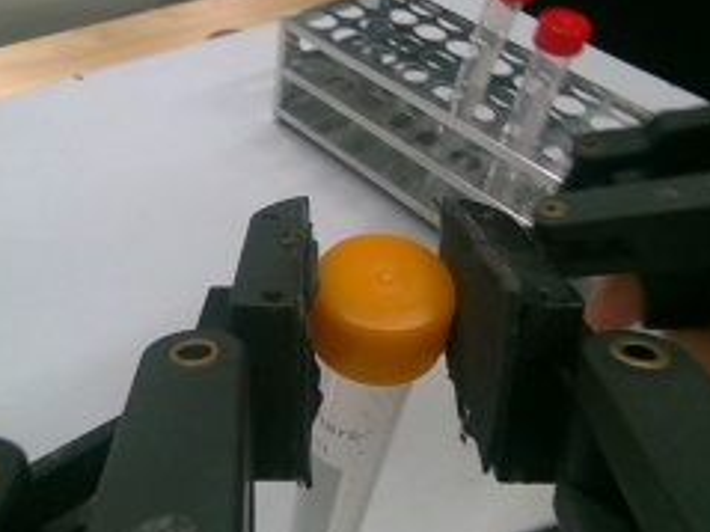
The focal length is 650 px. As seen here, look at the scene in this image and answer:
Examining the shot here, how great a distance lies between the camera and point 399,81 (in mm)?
335

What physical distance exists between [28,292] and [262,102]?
0.207 meters

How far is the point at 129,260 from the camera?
0.316m

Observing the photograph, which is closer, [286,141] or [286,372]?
[286,372]

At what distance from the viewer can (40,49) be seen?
472 mm

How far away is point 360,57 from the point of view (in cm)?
34.7

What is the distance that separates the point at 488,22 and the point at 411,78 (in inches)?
1.99

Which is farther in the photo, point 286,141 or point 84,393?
point 286,141

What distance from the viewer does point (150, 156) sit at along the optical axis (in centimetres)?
37.5

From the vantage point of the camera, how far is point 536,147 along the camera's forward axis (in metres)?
0.312

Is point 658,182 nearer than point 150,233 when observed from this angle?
Yes

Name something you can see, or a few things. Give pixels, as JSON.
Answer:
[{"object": "clear printed tube", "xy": [343, 482]}]

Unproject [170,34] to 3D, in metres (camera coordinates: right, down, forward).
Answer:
(-0.154, -0.193, 0.520)

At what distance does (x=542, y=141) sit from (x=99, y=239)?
0.741ft

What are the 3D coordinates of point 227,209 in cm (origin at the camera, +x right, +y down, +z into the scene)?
(-7.1, -3.1, 35.3)

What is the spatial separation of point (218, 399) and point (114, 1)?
84.52 inches

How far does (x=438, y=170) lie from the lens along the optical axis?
34.1 centimetres

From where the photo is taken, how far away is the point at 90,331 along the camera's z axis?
28.2cm
